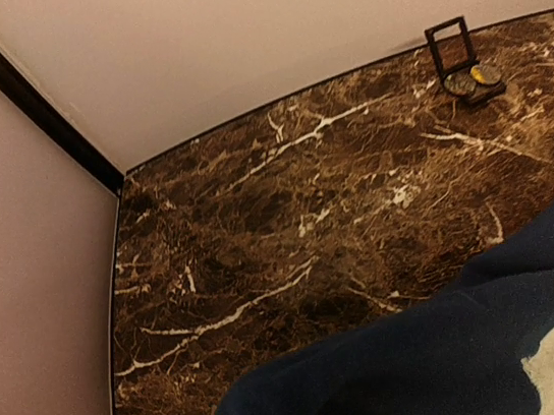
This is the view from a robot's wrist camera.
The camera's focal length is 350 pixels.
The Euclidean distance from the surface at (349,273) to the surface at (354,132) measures 193 millimeters.
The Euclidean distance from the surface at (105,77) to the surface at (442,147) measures 484 millimeters.
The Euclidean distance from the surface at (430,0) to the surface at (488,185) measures 327 millimeters.
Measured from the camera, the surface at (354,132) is 442 millimeters away.
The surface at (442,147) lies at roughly 381 millimeters from the camera.
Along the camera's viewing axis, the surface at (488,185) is 334 millimeters out.
